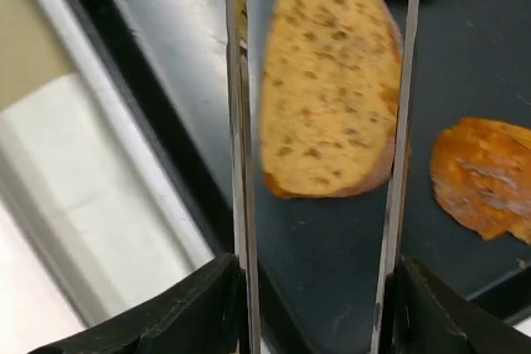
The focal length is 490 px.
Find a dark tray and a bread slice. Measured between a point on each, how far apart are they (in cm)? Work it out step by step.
Dark tray: pixel (511, 59), depth: about 26.4 cm
Bread slice: pixel (325, 77), depth: about 23.2 cm
Offset in the image plane: about 10.2 cm
Depth offset = 26.4 - 23.2 = 3.2 cm
Straight-line distance = sqrt(offset in the image plane^2 + depth offset^2) = sqrt(10.2^2 + 3.2^2) = 10.7 cm
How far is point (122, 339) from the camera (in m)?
0.083
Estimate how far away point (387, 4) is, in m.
0.247
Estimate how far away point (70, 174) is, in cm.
23.3
